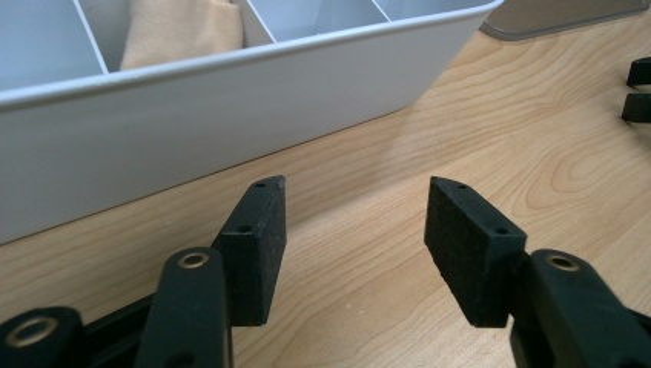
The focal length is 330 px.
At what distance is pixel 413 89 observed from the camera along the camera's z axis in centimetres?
19.0

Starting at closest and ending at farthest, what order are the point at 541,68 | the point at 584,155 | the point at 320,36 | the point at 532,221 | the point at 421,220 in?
the point at 320,36, the point at 421,220, the point at 532,221, the point at 584,155, the point at 541,68

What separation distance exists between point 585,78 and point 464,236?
31.1 cm

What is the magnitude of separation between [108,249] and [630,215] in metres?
0.31

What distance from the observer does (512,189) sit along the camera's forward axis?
0.21m

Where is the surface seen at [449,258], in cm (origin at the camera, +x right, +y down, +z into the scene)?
(3.2, 1.9, 8.7)

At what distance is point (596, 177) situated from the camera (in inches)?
9.27

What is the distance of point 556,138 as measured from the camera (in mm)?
244

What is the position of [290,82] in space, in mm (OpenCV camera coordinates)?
(-13, -37, 121)

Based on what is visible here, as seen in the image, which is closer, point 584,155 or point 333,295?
point 333,295

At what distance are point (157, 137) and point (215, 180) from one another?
51 mm

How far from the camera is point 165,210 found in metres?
0.15

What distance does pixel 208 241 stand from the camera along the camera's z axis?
0.15 m

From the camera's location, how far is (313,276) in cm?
15.2

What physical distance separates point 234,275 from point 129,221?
9.4 cm

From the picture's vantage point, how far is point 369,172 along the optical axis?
0.19 m

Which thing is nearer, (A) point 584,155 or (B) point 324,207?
(B) point 324,207
